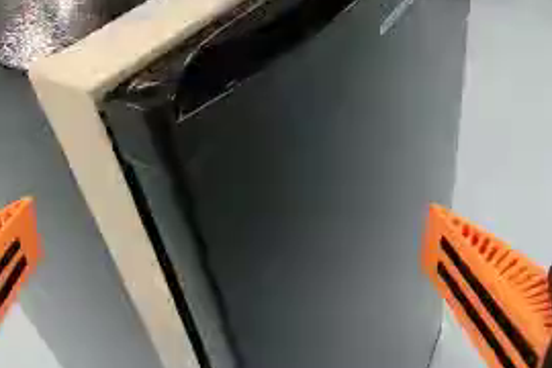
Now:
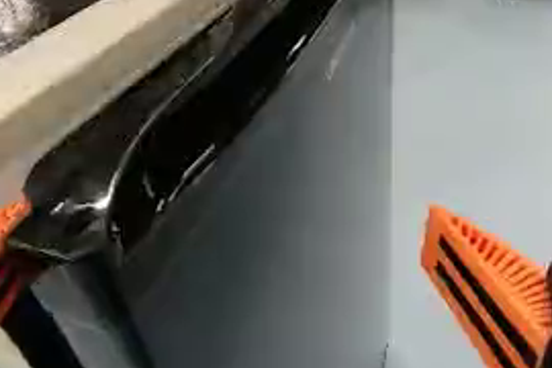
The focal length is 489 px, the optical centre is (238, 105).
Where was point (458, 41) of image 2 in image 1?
[523, 36]
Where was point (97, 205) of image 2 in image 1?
moved
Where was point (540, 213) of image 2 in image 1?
out of view
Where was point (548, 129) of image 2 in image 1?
out of view
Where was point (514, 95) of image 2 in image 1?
out of view
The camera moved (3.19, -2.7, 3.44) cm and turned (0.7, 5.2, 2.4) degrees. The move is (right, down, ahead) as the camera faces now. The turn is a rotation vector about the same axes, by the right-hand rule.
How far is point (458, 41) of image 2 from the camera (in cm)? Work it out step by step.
In image 1: (523, 36)
Lens distortion: small
With the camera's turn undone = (523, 36) rotated by (-0.7, -5.2, -2.4) degrees = (463, 35)
Parallax in y = 35 - 41 = -6 px, too small to triangulate
Estimated depth ~ 175.7 cm
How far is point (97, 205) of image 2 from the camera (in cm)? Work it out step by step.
In image 1: it moved, so can't triangulate
Estimated depth ~ 16.1 cm
